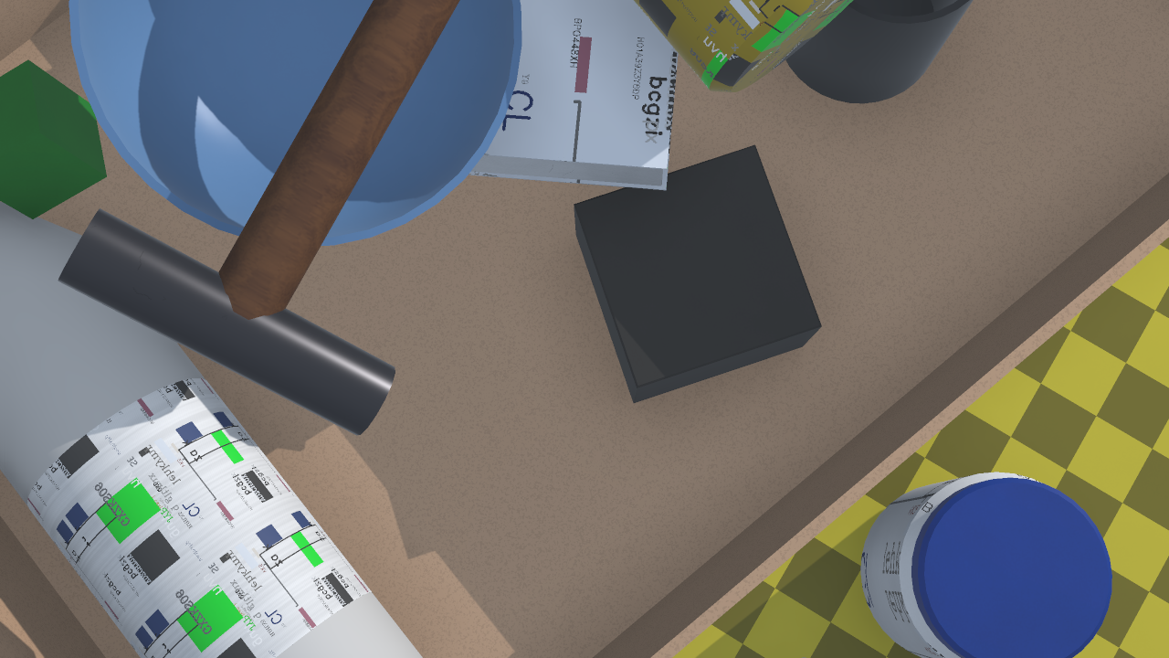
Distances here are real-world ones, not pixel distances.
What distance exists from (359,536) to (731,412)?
177 mm

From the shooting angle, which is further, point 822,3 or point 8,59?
point 8,59

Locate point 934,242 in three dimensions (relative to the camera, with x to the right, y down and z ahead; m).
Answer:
(0.162, -0.040, 0.649)

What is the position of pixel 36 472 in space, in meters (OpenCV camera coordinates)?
(-0.217, 0.057, 0.556)

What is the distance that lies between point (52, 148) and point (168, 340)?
0.298 ft

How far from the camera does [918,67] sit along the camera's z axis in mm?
626

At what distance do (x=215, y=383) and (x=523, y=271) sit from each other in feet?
0.49

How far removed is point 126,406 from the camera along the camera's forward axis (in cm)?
55.6

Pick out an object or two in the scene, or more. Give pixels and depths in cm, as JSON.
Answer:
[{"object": "jar", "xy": [987, 570], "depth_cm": 52.2}, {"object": "box", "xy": [695, 274], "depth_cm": 58.7}]

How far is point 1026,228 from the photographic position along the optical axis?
0.65 metres

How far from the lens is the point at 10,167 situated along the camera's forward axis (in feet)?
1.85

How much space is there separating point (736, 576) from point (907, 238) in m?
0.26

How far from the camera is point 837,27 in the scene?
1.923 feet

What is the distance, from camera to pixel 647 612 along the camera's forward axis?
61.6 cm

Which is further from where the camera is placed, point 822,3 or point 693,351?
point 693,351

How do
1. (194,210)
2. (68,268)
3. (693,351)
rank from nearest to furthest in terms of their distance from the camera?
(68,268) → (194,210) → (693,351)

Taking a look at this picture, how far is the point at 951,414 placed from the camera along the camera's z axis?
0.42 metres

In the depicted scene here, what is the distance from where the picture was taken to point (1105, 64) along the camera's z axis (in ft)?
2.17
